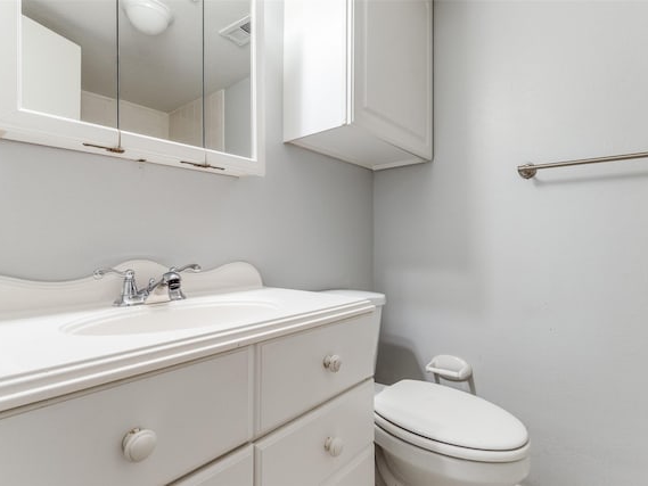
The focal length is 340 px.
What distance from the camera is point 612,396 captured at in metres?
1.09

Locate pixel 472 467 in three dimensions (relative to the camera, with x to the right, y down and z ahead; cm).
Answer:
(38, 58, 85)

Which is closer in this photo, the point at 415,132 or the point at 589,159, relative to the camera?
the point at 589,159

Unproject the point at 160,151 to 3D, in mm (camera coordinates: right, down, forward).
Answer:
(-412, -230, 870)

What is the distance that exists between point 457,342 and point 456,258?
1.17 ft

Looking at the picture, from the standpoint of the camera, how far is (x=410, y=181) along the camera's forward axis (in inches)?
61.7

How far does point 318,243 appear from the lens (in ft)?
4.55

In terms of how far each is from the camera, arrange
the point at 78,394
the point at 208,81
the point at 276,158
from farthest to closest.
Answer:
the point at 276,158 > the point at 208,81 > the point at 78,394

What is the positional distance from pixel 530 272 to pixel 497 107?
26.4 inches

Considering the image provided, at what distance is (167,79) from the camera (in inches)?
37.0

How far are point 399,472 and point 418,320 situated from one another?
0.63 meters

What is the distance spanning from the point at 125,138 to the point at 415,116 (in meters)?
1.04

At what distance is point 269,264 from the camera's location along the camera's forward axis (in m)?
1.19

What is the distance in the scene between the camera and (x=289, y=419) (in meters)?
0.65

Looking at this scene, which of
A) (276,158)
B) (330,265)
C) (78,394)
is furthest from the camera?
(330,265)

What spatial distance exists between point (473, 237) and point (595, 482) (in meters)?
0.94

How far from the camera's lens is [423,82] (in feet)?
4.61

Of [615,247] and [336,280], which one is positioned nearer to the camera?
[615,247]

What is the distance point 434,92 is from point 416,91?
0.56ft

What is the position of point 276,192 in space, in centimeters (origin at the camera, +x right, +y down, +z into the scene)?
(-17, -18, 122)

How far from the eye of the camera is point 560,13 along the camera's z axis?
120 cm

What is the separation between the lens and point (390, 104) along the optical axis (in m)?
1.22
